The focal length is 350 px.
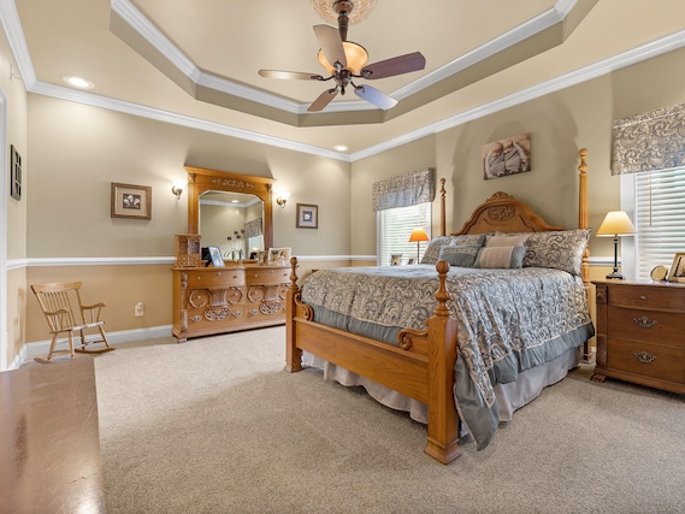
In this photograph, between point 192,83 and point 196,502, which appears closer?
point 196,502

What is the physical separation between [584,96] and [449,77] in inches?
52.2

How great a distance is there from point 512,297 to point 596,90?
8.08ft

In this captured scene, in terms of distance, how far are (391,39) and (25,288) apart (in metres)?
4.34

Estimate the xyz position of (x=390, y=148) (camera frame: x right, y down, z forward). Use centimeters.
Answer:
(77, -171, 545)

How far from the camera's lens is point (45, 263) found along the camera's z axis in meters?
3.68

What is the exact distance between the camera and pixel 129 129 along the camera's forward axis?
13.5 ft

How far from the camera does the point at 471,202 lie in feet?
14.0

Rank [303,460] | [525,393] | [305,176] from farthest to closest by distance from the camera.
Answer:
[305,176] → [525,393] → [303,460]

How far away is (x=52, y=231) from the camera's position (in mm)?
3710

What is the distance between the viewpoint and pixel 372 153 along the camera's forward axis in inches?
227

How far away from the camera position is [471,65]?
140 inches

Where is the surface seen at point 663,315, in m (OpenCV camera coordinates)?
(2.25, 0.41, 2.37)

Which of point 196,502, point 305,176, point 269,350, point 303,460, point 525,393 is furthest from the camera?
point 305,176

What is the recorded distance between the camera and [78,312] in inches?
150

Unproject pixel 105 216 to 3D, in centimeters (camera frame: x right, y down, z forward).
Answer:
(-267, -46, 400)

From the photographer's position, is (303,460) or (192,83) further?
(192,83)

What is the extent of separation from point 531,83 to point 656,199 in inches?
63.9

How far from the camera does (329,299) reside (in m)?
2.68

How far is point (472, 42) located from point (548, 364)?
2933 millimetres

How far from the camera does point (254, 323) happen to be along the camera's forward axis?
4557 mm

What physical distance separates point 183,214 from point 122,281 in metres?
1.05

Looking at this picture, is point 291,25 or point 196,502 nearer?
point 196,502
